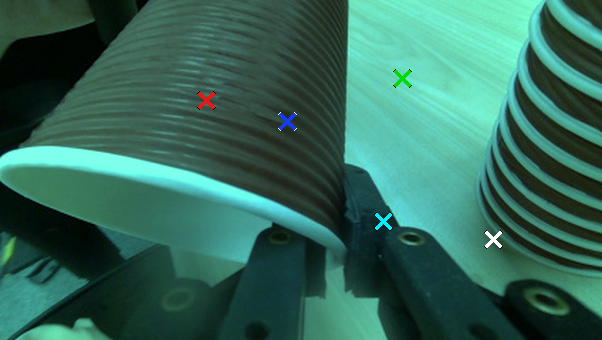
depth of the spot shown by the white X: 16.9 cm
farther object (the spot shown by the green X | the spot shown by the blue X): the spot shown by the green X
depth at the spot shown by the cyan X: 7.7 cm
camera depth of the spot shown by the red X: 6.8 cm
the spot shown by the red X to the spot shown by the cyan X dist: 5.1 cm
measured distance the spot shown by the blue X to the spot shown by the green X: 21.7 cm
